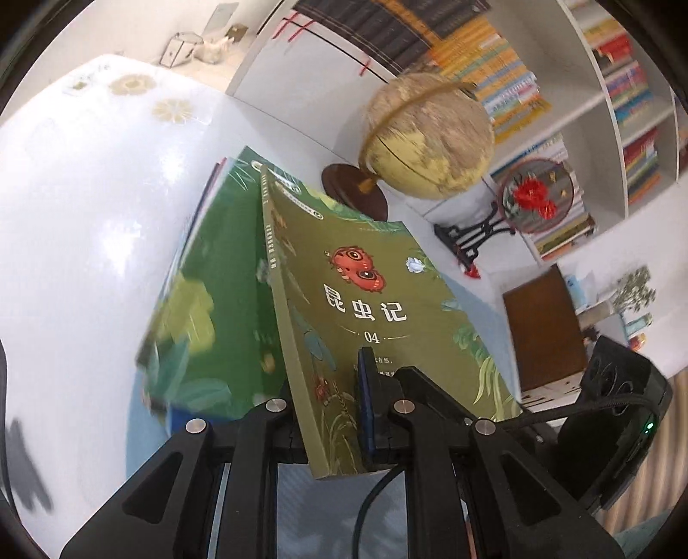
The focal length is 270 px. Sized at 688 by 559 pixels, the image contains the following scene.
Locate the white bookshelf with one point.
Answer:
(602, 108)

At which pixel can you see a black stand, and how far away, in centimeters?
[468, 241], 59.6 centimeters

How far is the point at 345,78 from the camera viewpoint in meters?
0.325

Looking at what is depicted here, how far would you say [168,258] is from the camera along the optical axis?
0.634 ft

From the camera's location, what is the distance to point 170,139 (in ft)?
0.776

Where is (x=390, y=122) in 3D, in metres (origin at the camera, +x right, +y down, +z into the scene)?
(0.054, -0.184, 0.252)

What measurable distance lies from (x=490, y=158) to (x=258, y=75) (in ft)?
1.231

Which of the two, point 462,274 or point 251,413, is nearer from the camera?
point 251,413

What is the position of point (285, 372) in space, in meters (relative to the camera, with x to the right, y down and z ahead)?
(-0.035, 0.052, 0.155)

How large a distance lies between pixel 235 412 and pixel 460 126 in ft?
1.088

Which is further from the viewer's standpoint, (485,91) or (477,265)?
(477,265)

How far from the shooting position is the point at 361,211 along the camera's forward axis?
15.19 inches

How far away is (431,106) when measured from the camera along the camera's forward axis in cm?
22.8

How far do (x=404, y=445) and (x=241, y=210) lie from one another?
0.586 ft

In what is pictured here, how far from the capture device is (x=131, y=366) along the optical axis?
13.9 centimetres

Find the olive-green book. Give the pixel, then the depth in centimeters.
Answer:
(370,310), 18.1 centimeters

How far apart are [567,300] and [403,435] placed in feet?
2.941

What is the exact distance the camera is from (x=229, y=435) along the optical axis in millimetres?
69

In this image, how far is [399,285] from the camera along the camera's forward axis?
0.209 meters

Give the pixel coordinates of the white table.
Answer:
[86, 215]

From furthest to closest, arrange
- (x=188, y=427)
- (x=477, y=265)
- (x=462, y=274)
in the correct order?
1. (x=477, y=265)
2. (x=462, y=274)
3. (x=188, y=427)
